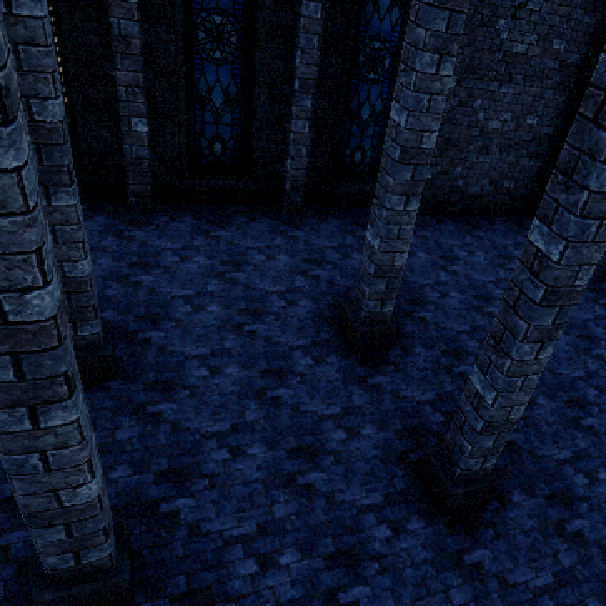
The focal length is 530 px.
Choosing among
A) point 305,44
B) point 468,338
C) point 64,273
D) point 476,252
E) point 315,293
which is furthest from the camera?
point 476,252

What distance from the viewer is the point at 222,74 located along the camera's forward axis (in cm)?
1078

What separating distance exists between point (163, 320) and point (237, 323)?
1057 mm

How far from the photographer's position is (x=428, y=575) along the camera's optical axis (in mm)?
5248

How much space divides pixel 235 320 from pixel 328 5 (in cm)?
601

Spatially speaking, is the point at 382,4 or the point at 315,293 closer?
the point at 315,293

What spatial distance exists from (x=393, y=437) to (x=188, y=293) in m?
4.18

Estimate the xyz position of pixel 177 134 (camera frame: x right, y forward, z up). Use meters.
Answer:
(-2.21, 10.93, 3.05)

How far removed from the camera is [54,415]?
11.6 feet

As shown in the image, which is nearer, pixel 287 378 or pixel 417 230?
pixel 287 378

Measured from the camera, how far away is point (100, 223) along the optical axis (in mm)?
10621

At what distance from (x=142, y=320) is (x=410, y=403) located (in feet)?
13.6

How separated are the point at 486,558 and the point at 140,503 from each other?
3.84 m

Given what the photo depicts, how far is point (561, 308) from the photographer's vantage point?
14.4ft

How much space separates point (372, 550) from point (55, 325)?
3974 millimetres

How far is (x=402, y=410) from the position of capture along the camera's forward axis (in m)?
7.31

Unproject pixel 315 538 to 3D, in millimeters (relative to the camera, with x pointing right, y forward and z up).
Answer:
(144, 5542, -2559)

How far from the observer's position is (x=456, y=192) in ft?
42.7

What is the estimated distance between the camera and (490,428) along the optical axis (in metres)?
5.17

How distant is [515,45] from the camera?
11342mm

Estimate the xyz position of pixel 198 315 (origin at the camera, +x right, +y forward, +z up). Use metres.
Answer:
(-1.54, 8.66, -0.25)

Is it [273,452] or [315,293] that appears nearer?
[273,452]

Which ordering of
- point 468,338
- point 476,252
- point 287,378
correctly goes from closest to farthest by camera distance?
point 287,378 < point 468,338 < point 476,252
